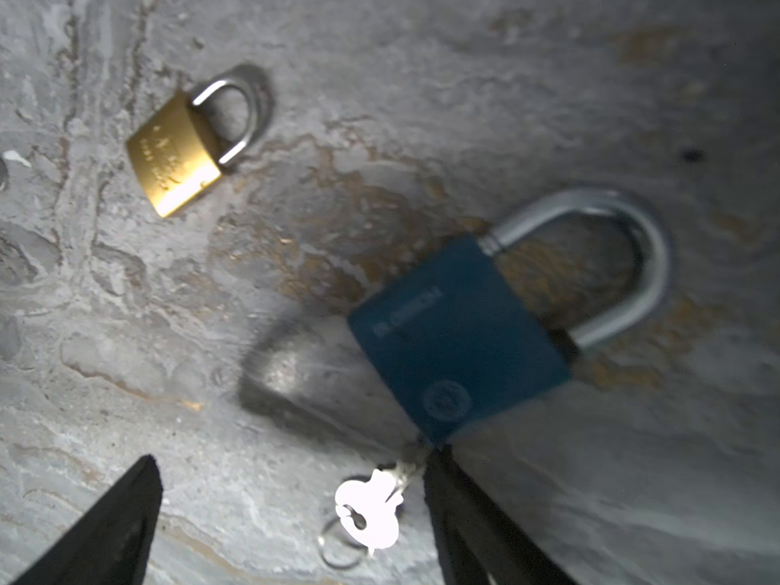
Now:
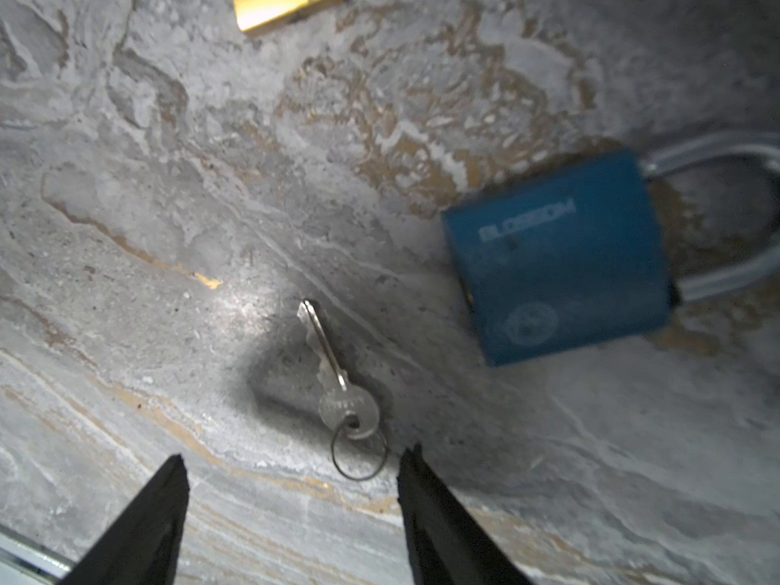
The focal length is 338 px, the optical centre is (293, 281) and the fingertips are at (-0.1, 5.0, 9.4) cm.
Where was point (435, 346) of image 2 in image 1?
[393, 426]
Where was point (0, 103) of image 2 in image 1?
[25, 300]
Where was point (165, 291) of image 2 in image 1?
[162, 420]
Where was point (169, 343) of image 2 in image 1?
[175, 465]
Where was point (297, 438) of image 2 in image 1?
[301, 538]
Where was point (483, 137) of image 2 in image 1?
[368, 241]
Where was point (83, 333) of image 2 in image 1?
[109, 468]
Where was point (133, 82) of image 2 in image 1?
[107, 264]
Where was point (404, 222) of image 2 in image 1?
[329, 322]
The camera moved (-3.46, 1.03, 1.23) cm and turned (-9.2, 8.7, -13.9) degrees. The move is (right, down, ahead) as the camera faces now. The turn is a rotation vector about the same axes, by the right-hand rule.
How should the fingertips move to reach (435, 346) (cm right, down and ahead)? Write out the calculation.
Match in image 1: (393, 426)
Lens distortion: small
Corrected for the turn = (393, 426) rotated by (9.2, -8.7, 13.9) degrees = (308, 375)
Disparity in x = 308 - 435 = -127 px
Pixels from centre = 308 - 293 = 15 px
Depth = (focal length · move right - pixels from centre · move ahead) / disparity = (338 · (-3.46) - 15 · 1.23) / (-127) = (-1169.48 - 18.45) / (-127) = -1187.93 / (-127) = 9.4 cm
Right of the camera = (x - centre x) · depth / focal length = (435 - 293) · 9.4 / 338 = 3.9 cm
Down from the camera = (y - centre y) · depth / focal length = (346 - 281) · 9.4 / 338 = 1.8 cm
Offset = (right, down, depth) - fingertips = (3.9, 1.8, 9.4) - (-0.1, 5.0, 9.4) = (4.0, -3.2, 0.0) cm
Between the fingers? no
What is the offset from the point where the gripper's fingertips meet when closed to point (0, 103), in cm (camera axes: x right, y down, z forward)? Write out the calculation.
Match in image 1: (25, 300)
Lens distortion: small
Corrected for the turn = (25, 300) rotated by (9.2, -8.7, 13.9) degrees = (-67, 161)
Disparity in x = -67 - 0 = -67 px
Pixels from centre = -67 - 293 = -360 px
Depth = (focal length · move right - pixels from centre · move ahead) / disparity = (338 · (-3.46) - (-360) · 1.23) / (-67) = (-1169.48 - (-442.8)) / (-67) = -726.68 / (-67) = 10.8 cm
Right of the camera ≈ -9.4 cm
Down from the camera ≈ -5.4 cm
Offset = (right, down, depth) - fingertips = (-9.4, -5.4, 10.8) - (-0.1, 5.0, 9.4) = (-9.3, -10.4, 1.4) cm
Between the fingers? no
